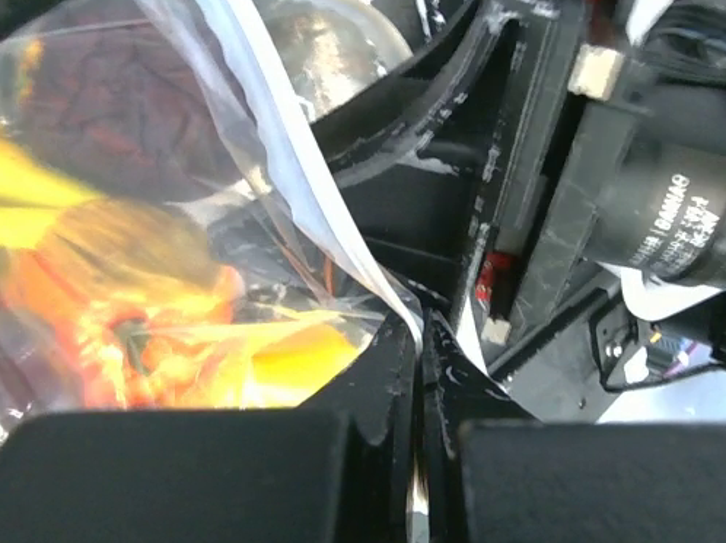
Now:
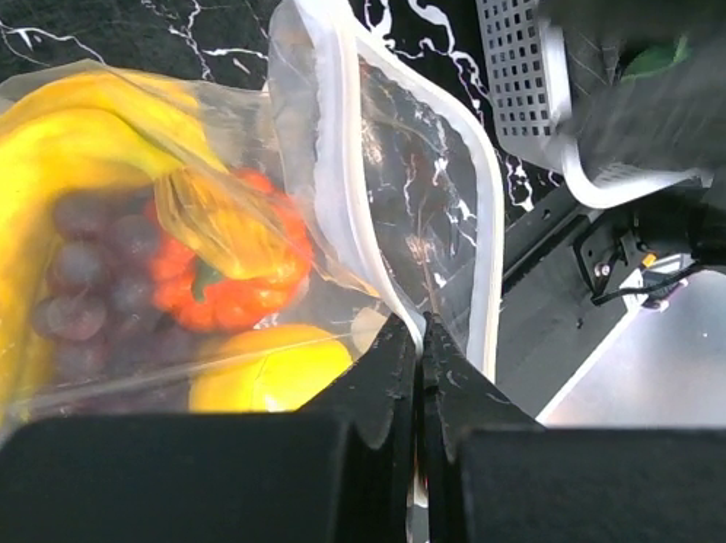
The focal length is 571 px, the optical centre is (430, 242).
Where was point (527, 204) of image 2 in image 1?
hidden
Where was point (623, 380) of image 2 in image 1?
hidden
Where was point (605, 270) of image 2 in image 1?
[617, 350]
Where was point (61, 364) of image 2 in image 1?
hidden
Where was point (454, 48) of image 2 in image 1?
hidden
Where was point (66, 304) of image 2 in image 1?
hidden
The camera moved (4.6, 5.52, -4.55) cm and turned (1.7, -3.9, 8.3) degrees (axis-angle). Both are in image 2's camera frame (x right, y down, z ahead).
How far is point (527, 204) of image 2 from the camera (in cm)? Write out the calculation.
Match in image 1: hidden, so can't triangulate
Depth by eye ≈ 47.4 cm
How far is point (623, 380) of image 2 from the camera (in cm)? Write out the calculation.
Match in image 1: hidden, so can't triangulate
Depth by eye ≈ 57.6 cm
